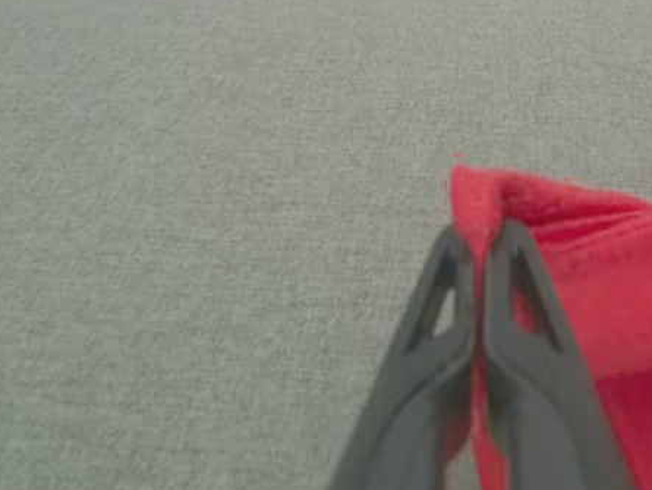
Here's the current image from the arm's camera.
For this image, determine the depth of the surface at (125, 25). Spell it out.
Thirty centimetres
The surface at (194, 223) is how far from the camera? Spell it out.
Twenty-one centimetres
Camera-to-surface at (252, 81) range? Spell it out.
Twenty-six centimetres
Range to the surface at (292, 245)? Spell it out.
Twenty centimetres
